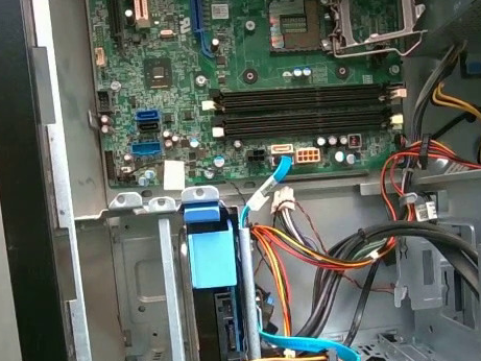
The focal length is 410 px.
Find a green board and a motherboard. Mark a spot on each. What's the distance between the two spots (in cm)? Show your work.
Green board: at (235, 4), depth ≈ 32.8 cm
Motherboard: at (221, 79), depth ≈ 33.0 cm
Offset across the image ≈ 6.1 cm
Depth offset = 33.0 - 32.8 = 0.2 cm
Total distance = √(offset across the image² + depth offset²) = √(6.1² + 0.2²) = 6.1 cm
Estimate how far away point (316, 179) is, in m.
0.355
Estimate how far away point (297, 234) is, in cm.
32.6
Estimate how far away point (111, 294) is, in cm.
32.7
